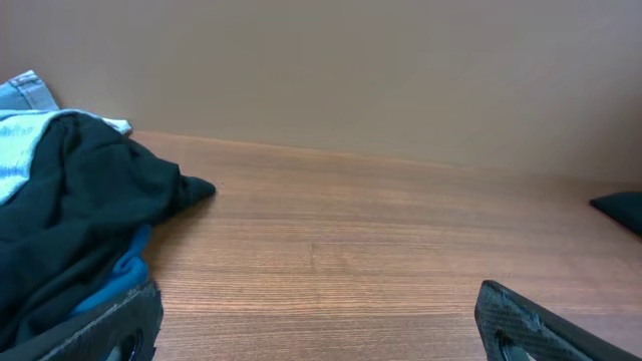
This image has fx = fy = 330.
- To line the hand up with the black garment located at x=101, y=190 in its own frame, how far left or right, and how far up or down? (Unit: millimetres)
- Shift 202mm to the left and 66mm down.
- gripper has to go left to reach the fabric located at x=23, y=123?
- yes
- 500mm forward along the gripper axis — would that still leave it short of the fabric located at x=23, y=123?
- no
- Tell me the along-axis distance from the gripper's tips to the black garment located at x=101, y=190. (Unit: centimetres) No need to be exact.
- Roughly 19cm ahead of the tips.
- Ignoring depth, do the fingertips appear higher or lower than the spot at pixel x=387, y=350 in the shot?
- The fingertips are higher in the shot.
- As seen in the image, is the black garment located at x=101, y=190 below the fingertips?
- No.
